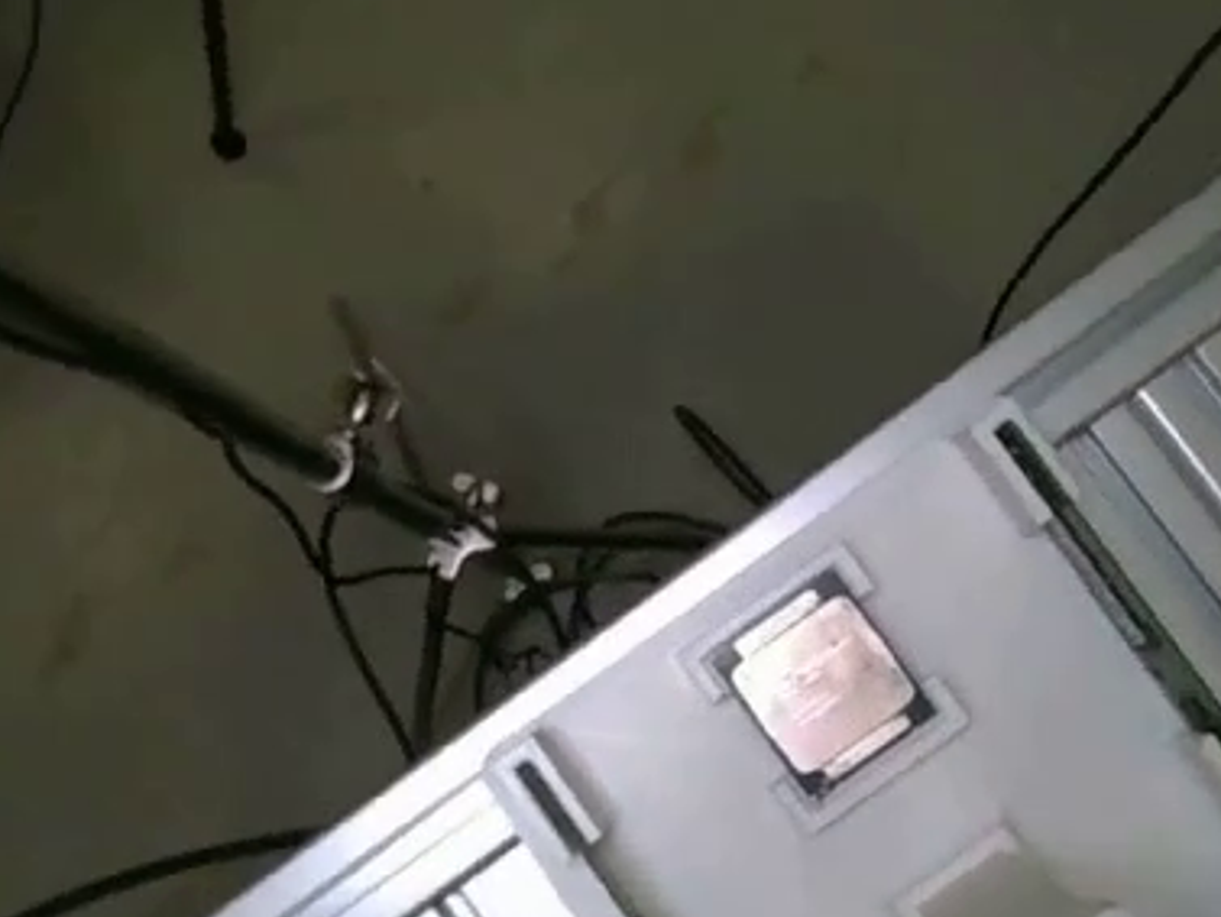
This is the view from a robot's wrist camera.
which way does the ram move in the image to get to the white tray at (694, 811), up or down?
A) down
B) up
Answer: A
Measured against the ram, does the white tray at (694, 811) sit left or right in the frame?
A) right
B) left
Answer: B
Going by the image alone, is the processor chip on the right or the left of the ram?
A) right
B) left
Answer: B
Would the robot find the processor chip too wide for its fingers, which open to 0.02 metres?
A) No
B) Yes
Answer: B
